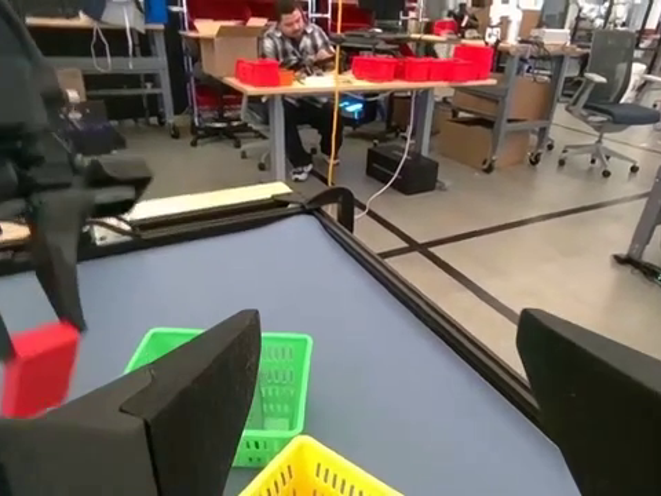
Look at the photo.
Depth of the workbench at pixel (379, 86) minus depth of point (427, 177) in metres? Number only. -0.48
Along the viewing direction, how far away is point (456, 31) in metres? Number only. 3.46
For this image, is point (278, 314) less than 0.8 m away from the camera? yes
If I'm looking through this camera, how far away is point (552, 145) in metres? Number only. 4.02
